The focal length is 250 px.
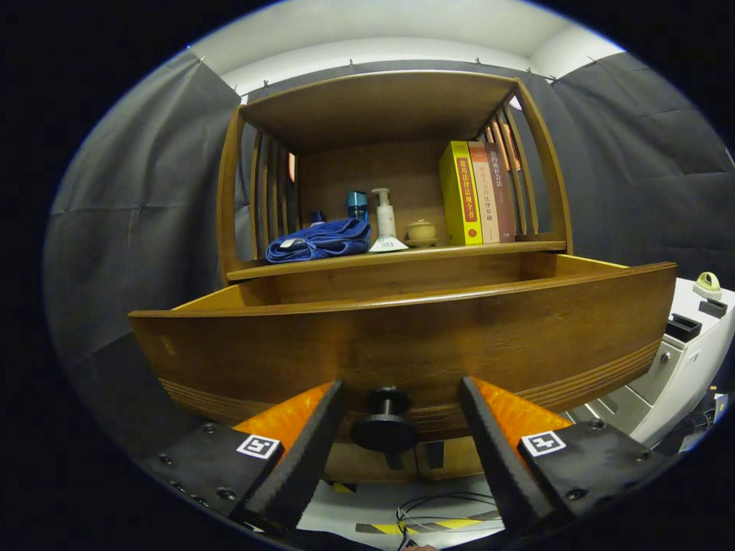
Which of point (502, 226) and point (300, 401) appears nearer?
point (300, 401)

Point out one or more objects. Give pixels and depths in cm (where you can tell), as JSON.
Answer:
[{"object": "blue cup", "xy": [356, 206], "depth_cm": 64.2}, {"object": "countertop", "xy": [399, 256]}, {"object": "white pump bottle", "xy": [387, 221], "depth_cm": 60.9}, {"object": "round black knob", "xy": [384, 428]}, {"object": "white appliance", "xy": [681, 360]}, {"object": "folded blue towel", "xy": [318, 239]}]

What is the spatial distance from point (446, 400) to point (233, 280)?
0.363 m

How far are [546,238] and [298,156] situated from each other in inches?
28.18

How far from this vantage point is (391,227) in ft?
2.009

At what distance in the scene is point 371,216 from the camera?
0.668 metres

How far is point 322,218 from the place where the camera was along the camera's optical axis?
0.683 meters

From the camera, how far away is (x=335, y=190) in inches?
26.68

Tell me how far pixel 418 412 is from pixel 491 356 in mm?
68

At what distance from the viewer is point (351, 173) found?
668 mm

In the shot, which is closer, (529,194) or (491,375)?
(491,375)

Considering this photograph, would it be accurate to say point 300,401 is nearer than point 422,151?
Yes

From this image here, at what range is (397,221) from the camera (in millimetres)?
660

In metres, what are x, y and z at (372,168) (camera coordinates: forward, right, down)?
(0.659, 0.005, -0.350)

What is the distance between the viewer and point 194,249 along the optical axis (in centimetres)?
76.7

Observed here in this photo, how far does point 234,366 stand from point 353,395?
9.3cm

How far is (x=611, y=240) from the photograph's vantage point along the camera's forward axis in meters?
0.803

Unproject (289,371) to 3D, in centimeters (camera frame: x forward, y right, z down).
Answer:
(15.2, -5.5, 7.3)
